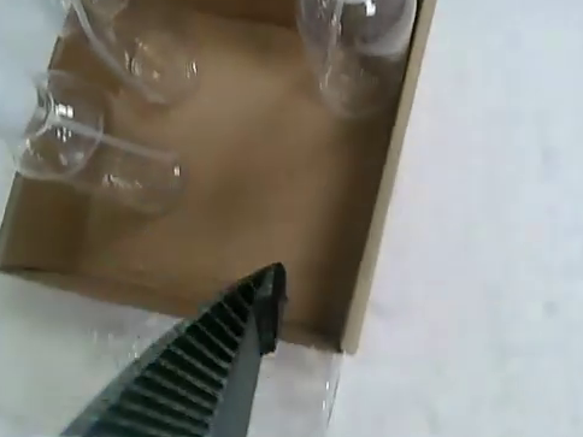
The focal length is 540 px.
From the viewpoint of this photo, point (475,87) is 27 centimetres away.
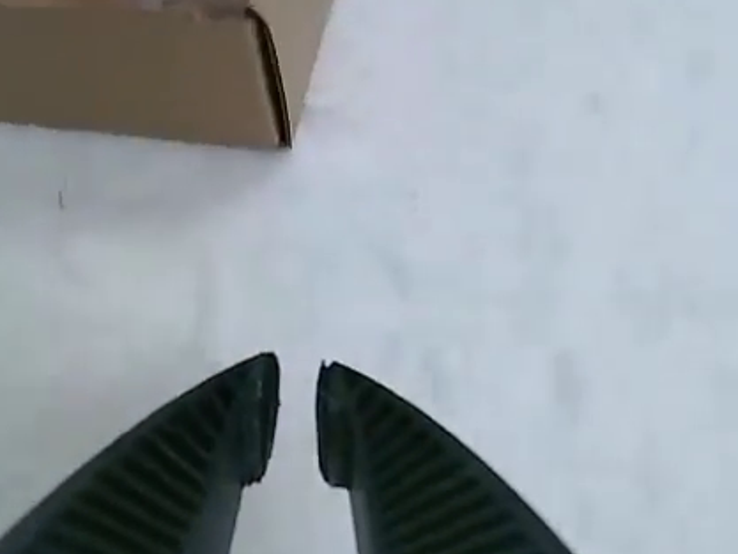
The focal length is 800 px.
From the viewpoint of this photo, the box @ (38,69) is 21 centimetres away.
